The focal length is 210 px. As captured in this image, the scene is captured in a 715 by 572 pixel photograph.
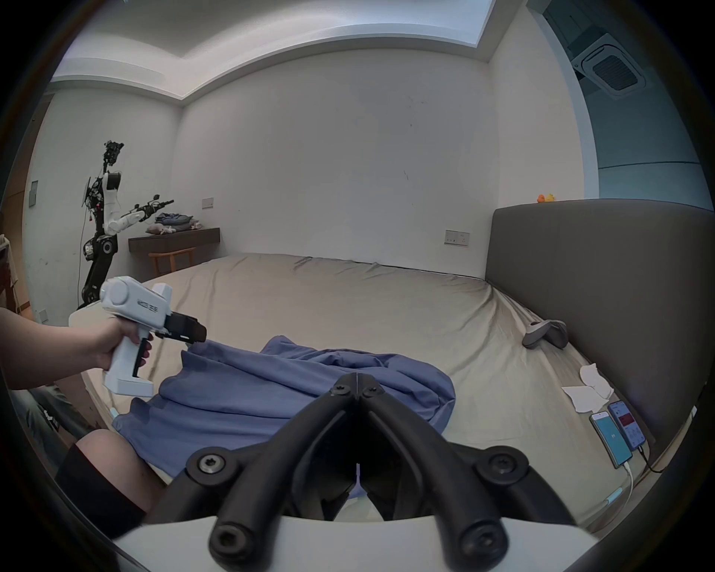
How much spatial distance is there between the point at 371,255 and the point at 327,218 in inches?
16.24

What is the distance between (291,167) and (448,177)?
1.145m

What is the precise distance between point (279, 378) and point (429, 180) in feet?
4.652

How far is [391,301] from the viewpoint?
2.656ft

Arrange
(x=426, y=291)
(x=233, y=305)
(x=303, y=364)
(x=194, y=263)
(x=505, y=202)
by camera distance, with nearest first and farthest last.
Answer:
(x=303, y=364), (x=233, y=305), (x=426, y=291), (x=505, y=202), (x=194, y=263)

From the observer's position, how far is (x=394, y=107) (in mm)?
1135

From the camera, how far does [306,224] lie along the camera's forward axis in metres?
1.494

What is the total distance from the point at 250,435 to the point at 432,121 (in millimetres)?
1756

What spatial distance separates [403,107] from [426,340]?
153.1cm

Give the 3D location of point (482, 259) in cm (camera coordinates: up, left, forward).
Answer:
(19.2, -88.9, 133.1)

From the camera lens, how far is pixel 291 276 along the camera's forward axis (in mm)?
1058

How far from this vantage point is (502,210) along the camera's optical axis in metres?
1.043

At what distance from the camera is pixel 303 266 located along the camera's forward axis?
50.75 inches

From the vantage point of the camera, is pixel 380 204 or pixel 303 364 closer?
pixel 303 364

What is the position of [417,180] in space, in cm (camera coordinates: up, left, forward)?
(71.1, -40.2, 127.5)

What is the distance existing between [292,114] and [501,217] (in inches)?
66.68

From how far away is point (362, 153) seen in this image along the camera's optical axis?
1281 millimetres

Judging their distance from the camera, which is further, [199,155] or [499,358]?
[199,155]

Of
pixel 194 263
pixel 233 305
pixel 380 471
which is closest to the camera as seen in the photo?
pixel 380 471

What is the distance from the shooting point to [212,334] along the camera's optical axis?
48.1 cm

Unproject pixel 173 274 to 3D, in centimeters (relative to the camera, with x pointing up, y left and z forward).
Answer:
(7.4, 112.2, 96.6)

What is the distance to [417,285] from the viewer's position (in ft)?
3.464
